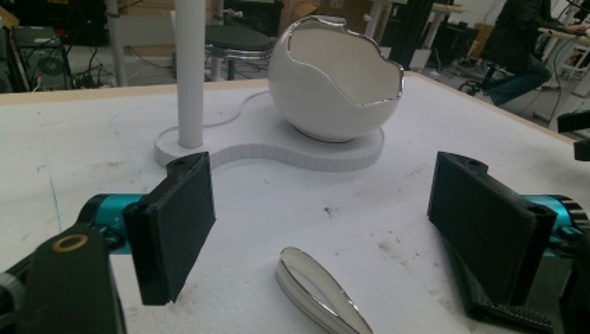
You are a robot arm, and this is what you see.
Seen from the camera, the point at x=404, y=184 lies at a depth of two hundred ninety-six millimetres.
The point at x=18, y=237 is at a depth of one hundred seventy-four millimetres.
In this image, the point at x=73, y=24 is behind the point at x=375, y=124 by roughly one thousand seven hundred sixty-three millimetres.
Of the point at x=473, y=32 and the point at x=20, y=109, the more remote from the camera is the point at x=473, y=32.
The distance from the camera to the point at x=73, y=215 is one hundred ninety-three millimetres.
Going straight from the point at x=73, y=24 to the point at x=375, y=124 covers two thousand five hundred fifty-five millimetres.
